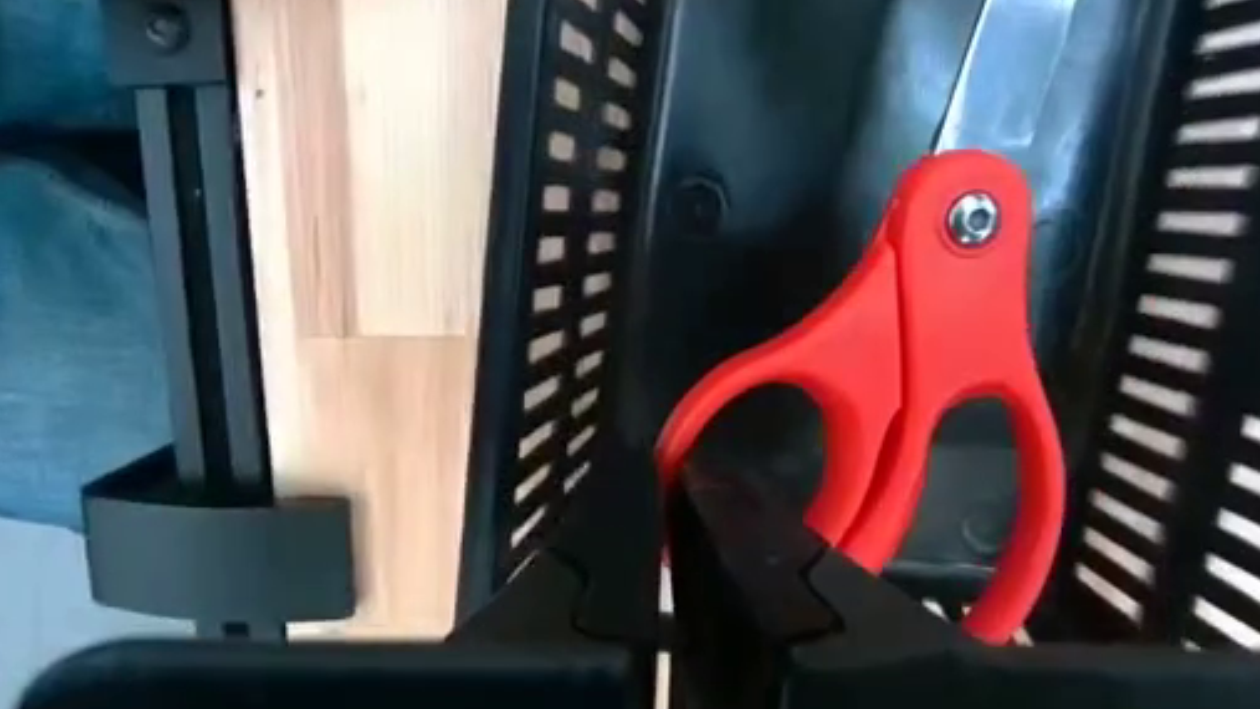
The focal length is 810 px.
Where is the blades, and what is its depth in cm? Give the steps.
Position in the image: (1020, 41)
Opposite edges: (986, 8), (1068, 36)
Span in pixels = √((1068 − 986)² + (36 − 8)²) = 87 px
True span ≈ 1.4 cm
Depth = focal length × true span ÷ span in pixels = 810 × 1.4 ÷ 87 = 13.0 cm
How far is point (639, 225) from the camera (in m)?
0.145
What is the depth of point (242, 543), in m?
0.164
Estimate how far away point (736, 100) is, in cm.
14.0
